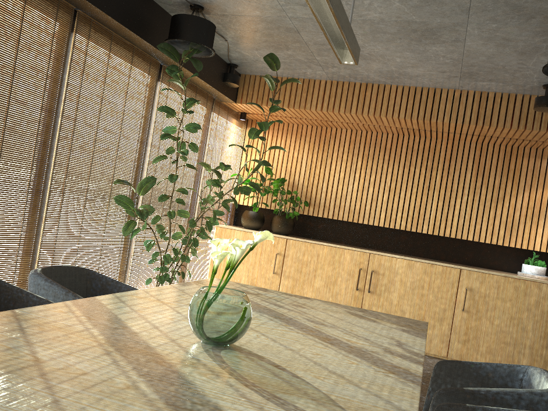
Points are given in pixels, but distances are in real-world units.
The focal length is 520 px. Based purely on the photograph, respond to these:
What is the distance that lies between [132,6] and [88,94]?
0.93m

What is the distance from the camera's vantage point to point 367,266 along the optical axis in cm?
729

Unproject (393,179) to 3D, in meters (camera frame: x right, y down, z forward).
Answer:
(1.81, -0.39, 7.86)

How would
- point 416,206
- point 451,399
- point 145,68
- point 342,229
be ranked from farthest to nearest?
point 342,229 → point 416,206 → point 145,68 → point 451,399

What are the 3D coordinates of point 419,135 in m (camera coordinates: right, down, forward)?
(2.16, -1.04, 7.72)

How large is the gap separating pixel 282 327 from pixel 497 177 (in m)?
5.61

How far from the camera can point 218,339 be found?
224 centimetres

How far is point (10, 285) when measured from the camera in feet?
10.0

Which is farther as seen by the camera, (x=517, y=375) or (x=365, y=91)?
(x=365, y=91)

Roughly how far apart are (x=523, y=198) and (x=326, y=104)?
122 inches

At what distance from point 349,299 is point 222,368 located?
5.54 meters

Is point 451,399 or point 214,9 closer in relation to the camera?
point 451,399

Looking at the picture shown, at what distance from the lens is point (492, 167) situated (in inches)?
293

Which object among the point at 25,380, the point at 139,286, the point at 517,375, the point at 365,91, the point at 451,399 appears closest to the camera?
the point at 25,380

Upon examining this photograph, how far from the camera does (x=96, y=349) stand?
78.3 inches

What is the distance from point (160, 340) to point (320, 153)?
6.27m

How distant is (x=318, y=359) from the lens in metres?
2.35

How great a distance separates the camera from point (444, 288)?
274 inches

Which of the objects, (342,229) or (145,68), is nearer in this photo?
(145,68)

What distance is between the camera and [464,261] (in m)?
7.66

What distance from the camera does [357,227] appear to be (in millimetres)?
8176

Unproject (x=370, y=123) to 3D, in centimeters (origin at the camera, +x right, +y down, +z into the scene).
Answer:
(137, -117, 736)

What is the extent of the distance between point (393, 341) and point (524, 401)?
29.7 inches
